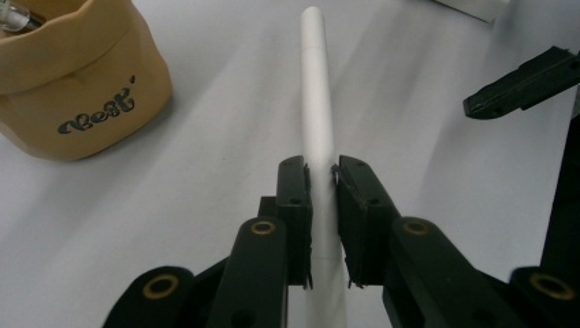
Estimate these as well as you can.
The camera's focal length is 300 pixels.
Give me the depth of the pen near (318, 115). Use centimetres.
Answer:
9.7 cm.
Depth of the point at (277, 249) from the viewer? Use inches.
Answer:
2.5 in.
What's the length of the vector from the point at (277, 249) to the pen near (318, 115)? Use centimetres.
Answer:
5.0 cm.
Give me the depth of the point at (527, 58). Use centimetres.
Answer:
21.0 cm.
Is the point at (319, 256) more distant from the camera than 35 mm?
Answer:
Yes.
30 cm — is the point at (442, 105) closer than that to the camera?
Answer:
Yes.
